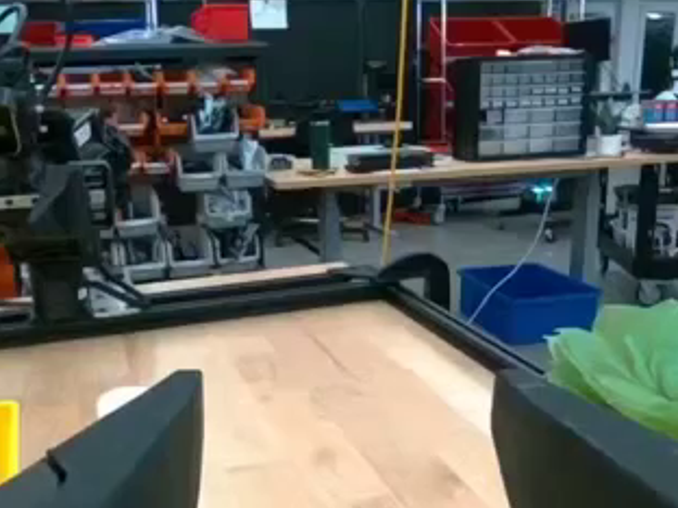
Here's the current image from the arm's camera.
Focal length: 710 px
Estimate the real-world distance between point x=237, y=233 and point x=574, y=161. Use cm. 130.0
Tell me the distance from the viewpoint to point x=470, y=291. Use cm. 296.8
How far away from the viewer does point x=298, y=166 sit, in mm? 2571
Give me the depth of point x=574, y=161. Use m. 2.733
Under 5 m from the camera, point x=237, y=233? Yes
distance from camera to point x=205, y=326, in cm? 75.6
